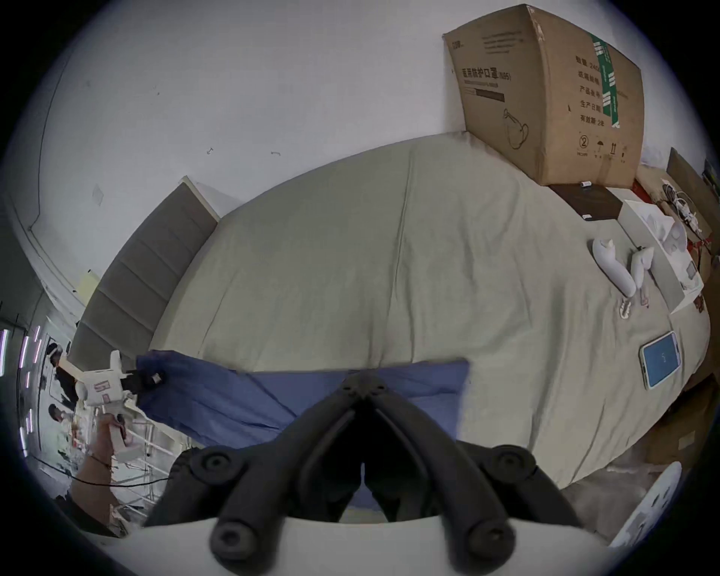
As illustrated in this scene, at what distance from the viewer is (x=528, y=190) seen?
388 millimetres

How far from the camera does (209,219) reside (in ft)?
3.466

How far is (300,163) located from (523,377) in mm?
1158

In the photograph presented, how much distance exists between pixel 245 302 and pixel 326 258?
23.1 centimetres

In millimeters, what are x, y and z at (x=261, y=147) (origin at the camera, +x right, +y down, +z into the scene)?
(-492, -706, 839)

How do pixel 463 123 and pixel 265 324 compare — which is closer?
pixel 265 324

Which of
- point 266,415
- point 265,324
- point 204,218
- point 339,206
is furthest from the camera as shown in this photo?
point 204,218

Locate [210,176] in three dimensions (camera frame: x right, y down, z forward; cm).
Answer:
(-86.4, -64.6, 92.2)

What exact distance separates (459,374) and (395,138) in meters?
1.007

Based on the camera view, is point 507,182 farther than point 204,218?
No

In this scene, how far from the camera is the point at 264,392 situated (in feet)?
0.940

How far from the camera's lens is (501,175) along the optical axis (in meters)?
0.452

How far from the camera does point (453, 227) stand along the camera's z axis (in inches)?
15.50

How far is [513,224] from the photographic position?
0.347 m

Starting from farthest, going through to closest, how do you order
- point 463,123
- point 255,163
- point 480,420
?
point 255,163 → point 463,123 → point 480,420

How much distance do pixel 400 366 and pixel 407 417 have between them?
21.5cm

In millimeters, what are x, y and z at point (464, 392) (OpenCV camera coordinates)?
(128, 128, 222)

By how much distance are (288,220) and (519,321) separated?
681 millimetres

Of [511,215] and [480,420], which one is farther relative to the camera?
[511,215]

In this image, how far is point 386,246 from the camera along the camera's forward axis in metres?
0.421

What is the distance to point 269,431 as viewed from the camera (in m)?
0.239

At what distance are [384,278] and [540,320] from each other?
0.874ft

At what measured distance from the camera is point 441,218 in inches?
16.53
